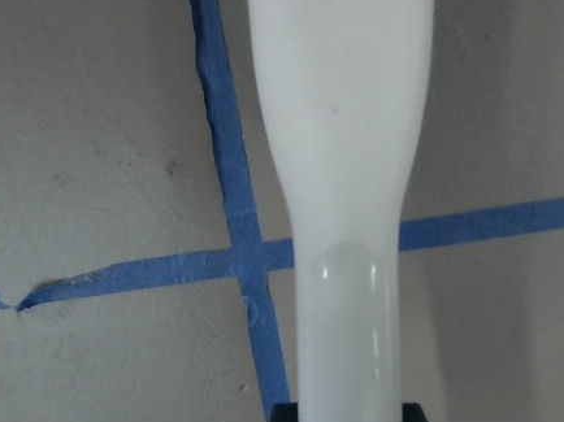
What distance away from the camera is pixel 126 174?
0.19 metres

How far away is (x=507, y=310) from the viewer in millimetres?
194

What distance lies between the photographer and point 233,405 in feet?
0.68

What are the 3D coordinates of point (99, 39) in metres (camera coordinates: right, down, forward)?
(-0.053, -0.050, 0.178)

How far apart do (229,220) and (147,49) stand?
0.184 feet

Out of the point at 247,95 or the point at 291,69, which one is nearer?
the point at 291,69

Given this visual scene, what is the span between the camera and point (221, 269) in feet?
0.64

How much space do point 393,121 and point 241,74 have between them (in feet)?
0.21

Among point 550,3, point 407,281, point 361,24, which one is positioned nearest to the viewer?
point 361,24

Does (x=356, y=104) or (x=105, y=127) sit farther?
(x=105, y=127)

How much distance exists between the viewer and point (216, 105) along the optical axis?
0.18 m

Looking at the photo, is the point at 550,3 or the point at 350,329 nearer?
the point at 350,329

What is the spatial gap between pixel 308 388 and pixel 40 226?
0.353ft

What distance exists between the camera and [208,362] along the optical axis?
20.3 centimetres

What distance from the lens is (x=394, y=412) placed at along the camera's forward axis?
0.13 meters

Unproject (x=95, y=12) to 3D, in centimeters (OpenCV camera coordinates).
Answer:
(-5.4, -5.7, 17.6)

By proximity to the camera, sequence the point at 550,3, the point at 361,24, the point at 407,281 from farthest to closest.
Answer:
the point at 407,281, the point at 550,3, the point at 361,24

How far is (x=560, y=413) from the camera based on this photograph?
0.20m

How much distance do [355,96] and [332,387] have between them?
0.06m

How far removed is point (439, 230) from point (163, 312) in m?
0.09

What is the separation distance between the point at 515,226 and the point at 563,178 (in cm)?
2.0

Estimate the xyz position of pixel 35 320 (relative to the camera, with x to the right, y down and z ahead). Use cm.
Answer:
(-8.2, 3.6, 20.2)

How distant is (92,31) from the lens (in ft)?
0.58
